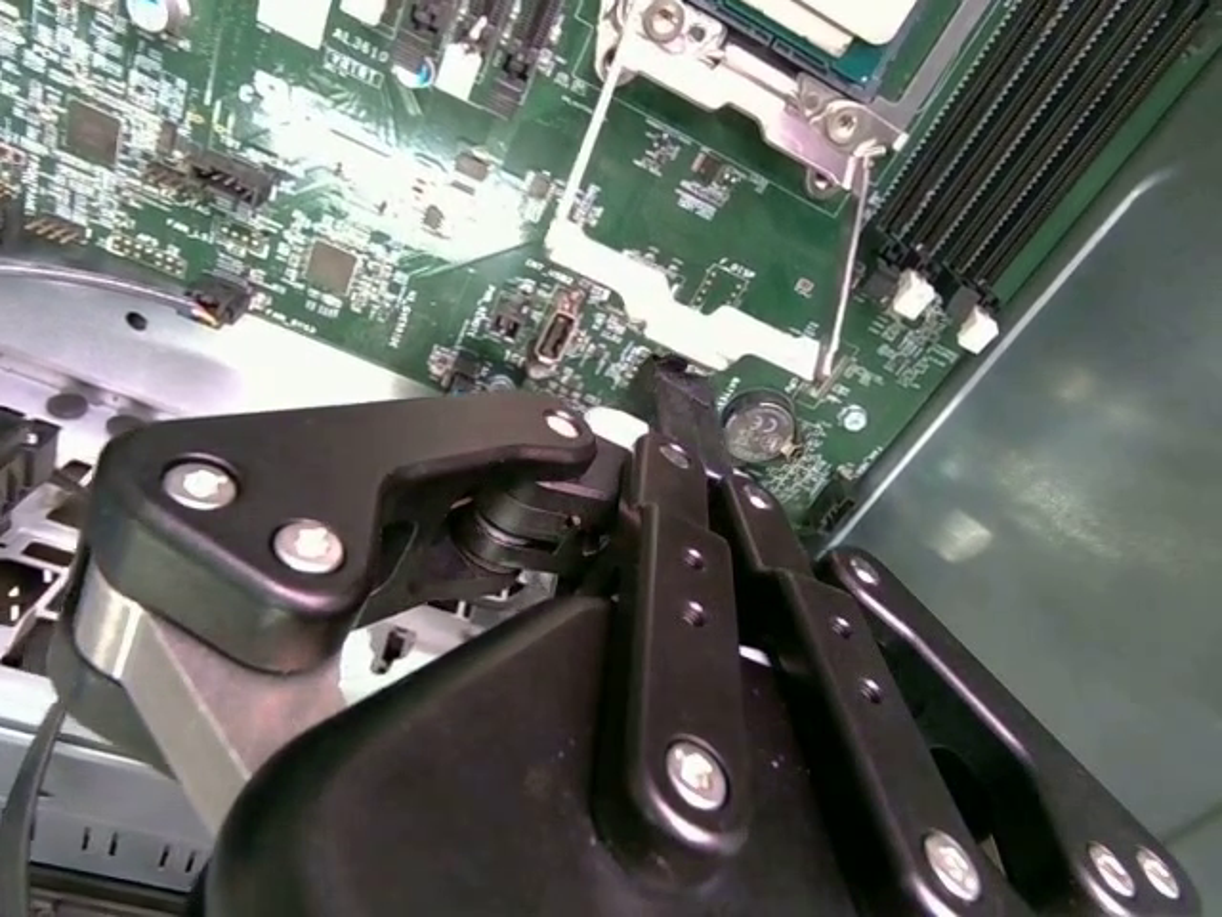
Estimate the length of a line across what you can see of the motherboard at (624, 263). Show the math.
Physical span ≈ 25.8 cm
Opposite edges: (60, 263), (1037, 263)
Span in pixels = 1037 − 60 = 977 px
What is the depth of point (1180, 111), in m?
0.170
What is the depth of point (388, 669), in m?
0.154
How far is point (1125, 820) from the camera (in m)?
0.091
